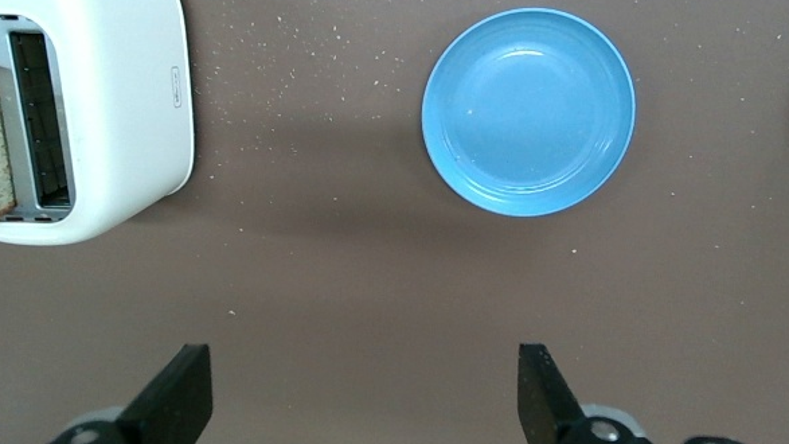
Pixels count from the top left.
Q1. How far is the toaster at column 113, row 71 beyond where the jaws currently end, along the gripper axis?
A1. I'd say 22.4 cm.

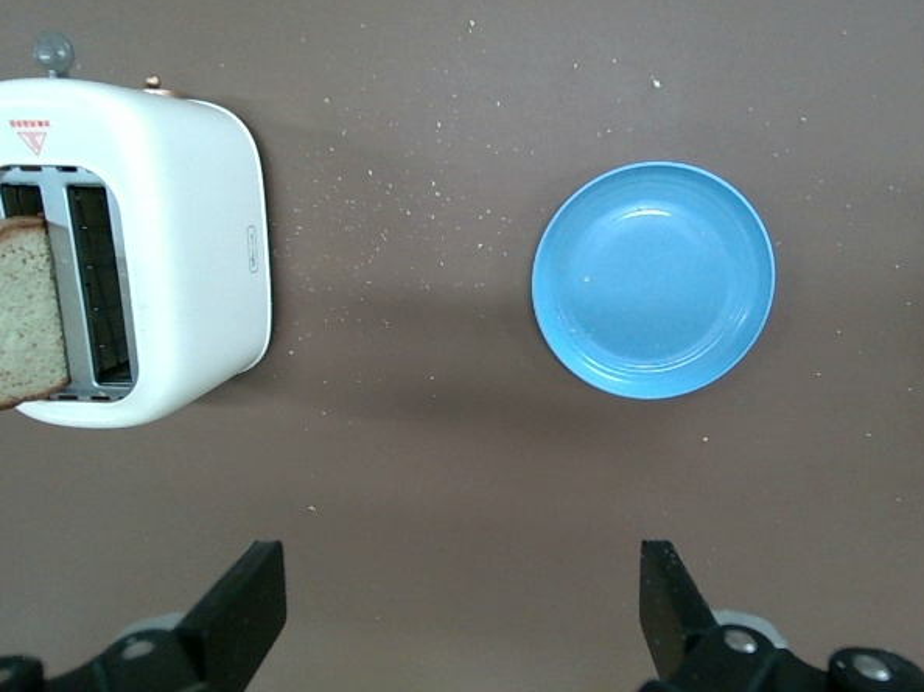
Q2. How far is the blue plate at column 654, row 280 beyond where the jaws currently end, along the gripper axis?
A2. I'd say 35.5 cm.

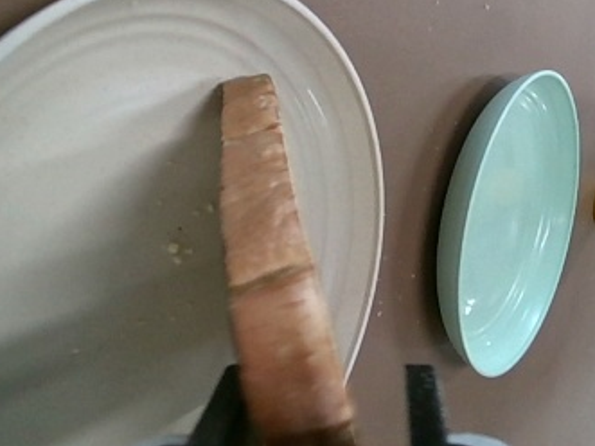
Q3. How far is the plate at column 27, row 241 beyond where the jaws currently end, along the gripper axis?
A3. I'd say 2.3 cm.

